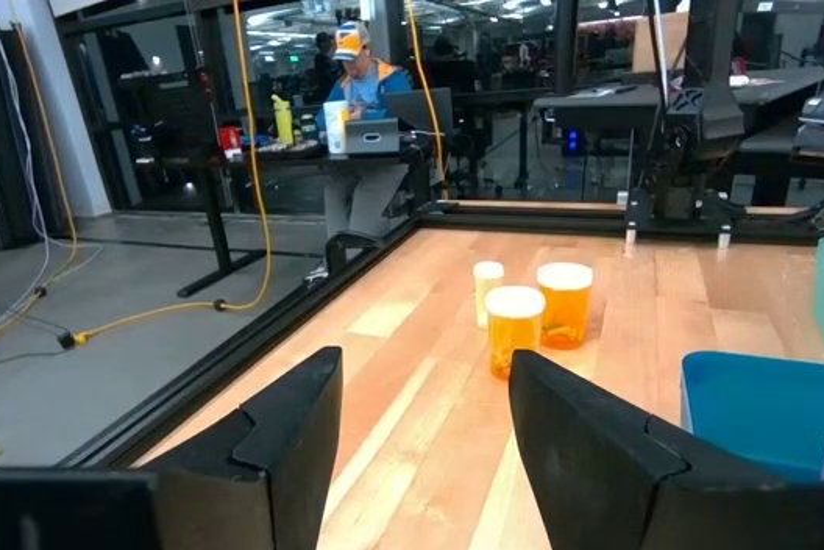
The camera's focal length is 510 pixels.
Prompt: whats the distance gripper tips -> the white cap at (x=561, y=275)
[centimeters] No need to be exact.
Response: 35 centimeters

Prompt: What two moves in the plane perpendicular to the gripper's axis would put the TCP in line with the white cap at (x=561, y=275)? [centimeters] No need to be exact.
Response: Right 14 centimeters and down 8 centimeters

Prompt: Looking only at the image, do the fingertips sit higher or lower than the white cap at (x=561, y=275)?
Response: Lower

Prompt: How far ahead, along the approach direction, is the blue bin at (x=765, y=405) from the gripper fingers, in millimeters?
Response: 156 millimeters

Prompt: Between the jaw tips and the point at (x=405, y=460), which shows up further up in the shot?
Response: The jaw tips

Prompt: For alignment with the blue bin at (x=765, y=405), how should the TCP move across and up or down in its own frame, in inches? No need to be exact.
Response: Right 8 inches and down 4 inches

